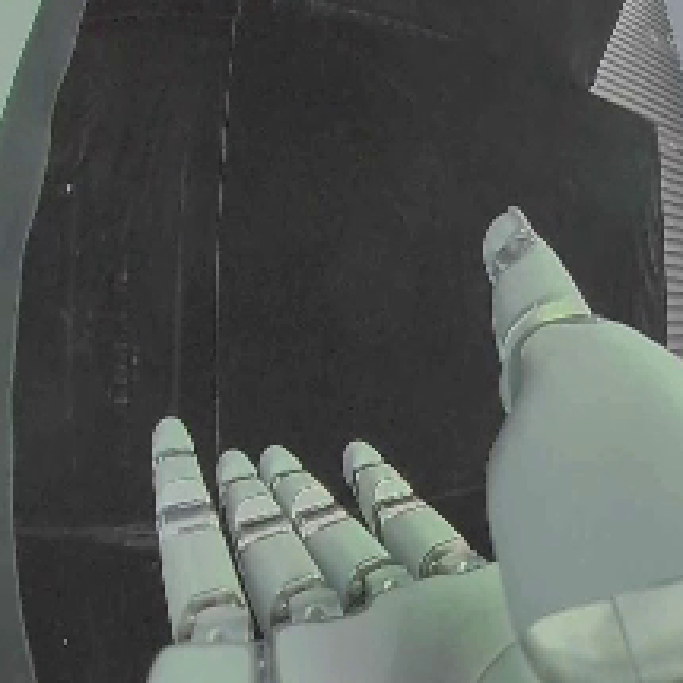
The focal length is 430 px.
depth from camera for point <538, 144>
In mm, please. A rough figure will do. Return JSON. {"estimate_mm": 929}
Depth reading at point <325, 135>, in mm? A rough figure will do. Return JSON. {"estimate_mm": 824}
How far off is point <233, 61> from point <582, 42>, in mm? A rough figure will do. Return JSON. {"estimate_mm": 864}
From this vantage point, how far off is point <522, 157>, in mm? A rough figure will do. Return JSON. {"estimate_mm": 918}
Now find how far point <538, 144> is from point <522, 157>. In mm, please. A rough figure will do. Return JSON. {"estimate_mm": 64}
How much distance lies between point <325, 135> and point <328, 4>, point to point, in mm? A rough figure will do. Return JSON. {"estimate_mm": 237}
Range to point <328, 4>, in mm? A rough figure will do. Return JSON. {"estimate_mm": 812}
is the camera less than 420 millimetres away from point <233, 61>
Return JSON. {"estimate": false}
